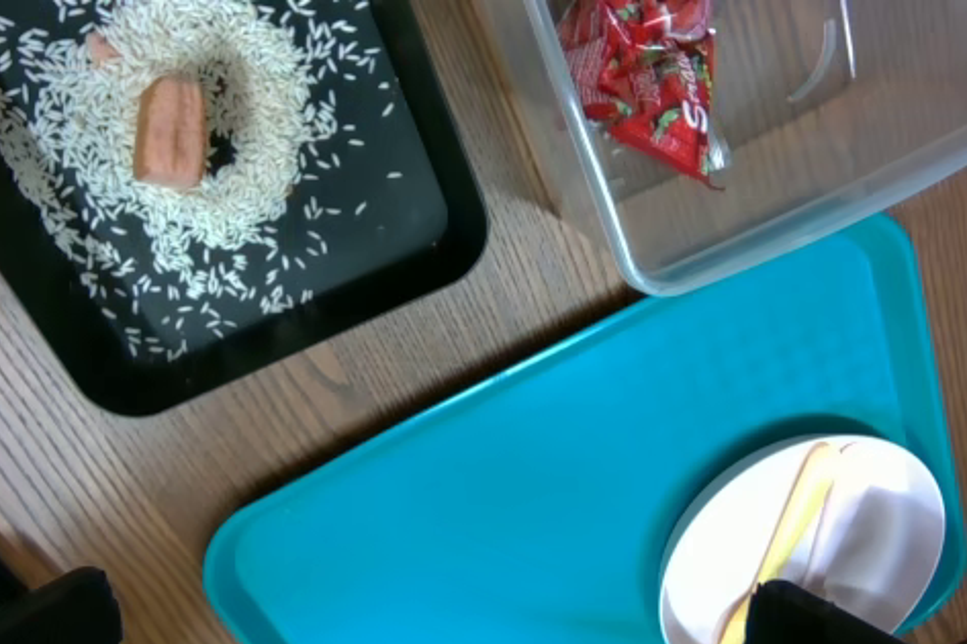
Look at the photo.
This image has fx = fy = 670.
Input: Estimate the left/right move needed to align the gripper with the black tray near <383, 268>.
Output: Left: 24 mm.
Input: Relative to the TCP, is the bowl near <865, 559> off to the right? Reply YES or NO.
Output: YES.
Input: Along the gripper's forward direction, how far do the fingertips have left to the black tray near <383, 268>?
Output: Around 233 mm.
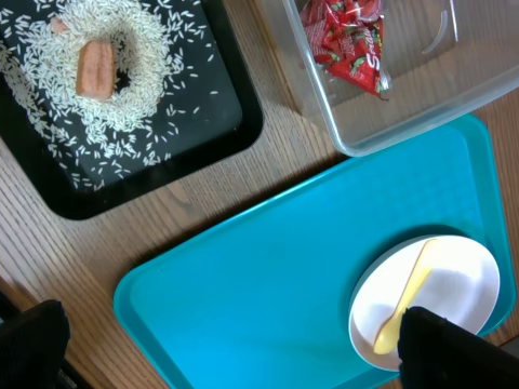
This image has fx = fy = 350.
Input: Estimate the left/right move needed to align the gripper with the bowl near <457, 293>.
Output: Right: 270 mm.
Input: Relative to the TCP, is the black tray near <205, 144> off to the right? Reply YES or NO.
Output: NO.
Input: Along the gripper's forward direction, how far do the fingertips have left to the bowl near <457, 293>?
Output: Around 257 mm.
